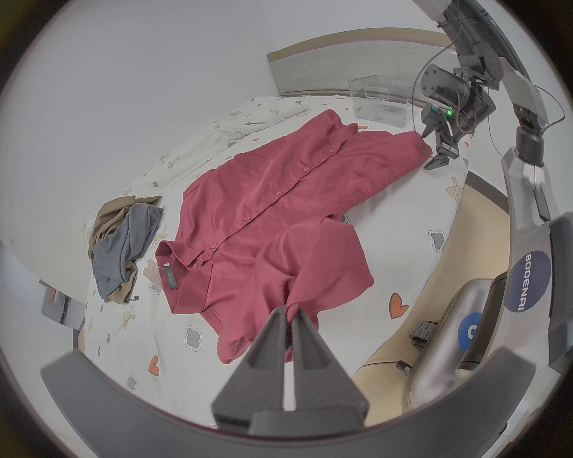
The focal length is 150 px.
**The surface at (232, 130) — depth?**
around 633 millimeters

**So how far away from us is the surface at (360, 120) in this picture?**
around 482 millimeters

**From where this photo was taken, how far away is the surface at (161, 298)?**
around 267 millimeters

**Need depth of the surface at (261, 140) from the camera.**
around 574 millimeters

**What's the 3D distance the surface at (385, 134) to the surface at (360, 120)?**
around 175 millimeters

